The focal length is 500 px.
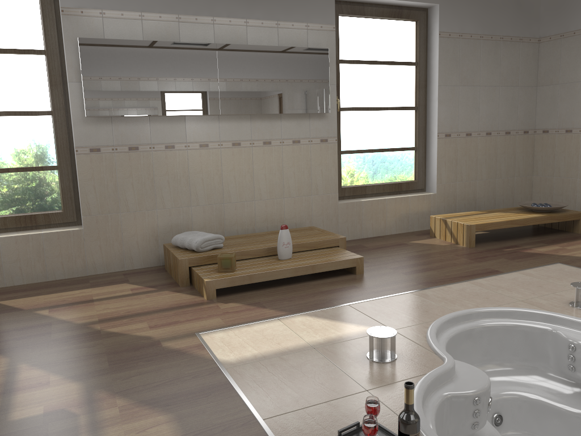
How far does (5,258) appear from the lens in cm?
395

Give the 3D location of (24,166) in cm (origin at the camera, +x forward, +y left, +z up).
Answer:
(408, 216, 42)

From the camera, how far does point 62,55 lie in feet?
13.4

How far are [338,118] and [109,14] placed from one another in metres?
2.34

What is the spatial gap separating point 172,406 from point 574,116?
18.0 feet

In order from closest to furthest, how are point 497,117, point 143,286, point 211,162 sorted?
point 143,286 < point 211,162 < point 497,117

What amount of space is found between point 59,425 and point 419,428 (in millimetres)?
1398

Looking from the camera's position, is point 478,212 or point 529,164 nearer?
point 478,212

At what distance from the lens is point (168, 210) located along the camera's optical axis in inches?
174

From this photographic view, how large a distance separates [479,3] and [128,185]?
13.9 ft

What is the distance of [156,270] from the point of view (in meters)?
4.31

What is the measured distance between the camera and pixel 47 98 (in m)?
4.08

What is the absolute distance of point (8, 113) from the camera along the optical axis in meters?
3.97

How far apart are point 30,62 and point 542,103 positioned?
5.47 m

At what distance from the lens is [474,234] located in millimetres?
4734

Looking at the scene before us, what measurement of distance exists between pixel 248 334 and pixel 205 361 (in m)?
0.38

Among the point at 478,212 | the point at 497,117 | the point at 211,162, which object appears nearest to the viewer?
the point at 211,162

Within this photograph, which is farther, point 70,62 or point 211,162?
point 211,162

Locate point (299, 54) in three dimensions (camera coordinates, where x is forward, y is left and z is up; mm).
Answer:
(4648, -81, 1507)

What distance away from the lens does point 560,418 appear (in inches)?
108

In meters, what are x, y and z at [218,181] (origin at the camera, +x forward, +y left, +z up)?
(4.57, 0.66, 0.33)

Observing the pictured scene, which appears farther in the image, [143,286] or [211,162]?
[211,162]

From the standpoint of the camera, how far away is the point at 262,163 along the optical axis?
473 cm
